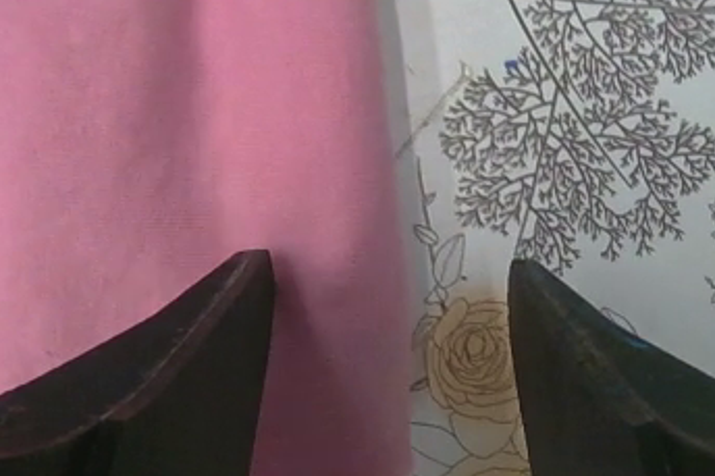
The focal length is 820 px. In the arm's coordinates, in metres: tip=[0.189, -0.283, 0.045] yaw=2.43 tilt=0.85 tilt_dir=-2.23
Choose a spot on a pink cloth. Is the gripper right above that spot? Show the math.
Pink cloth: at (63, 48)
Where the gripper would land: (390, 268)
Error right in the picture ≈ -0.061 m
Error up in the picture ≈ 0.041 m
Picture right, in the arm's axes = (cos(yaw), sin(yaw)) = (cos(2.43), sin(2.43)) = (-0.757, 0.653)
Picture up, in the arm's axes = (-sin(yaw), cos(yaw)) = (-0.653, -0.757)
Move = error right × picture right + error up × picture up = -0.061 × (-0.757, 0.653) + 0.041 × (-0.653, -0.757) = (0.019, -0.071) m
Target = tip + move = (0.189, -0.283) + (0.019, -0.071) = (0.208, -0.354) m
Distance to move = √(0.019² + (-0.071)²) = 0.073 m
Lined up (within 0.02 m)? 0.073 ≥ 0.02, so no
